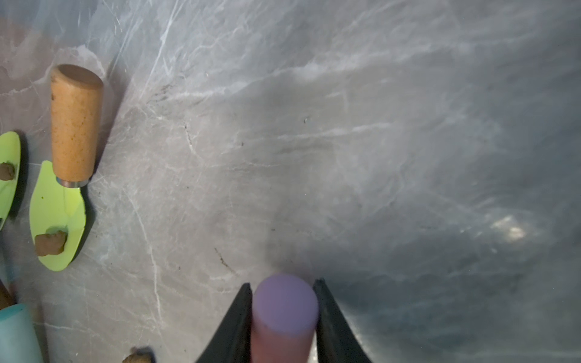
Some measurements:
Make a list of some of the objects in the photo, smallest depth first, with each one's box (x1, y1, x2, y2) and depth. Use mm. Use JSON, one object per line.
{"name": "wooden cylinder", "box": [51, 64, 103, 187], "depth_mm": 119}
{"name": "brown lump", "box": [35, 231, 67, 257], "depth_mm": 177}
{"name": "green leaf-shaped plate", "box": [29, 161, 86, 271], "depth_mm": 184}

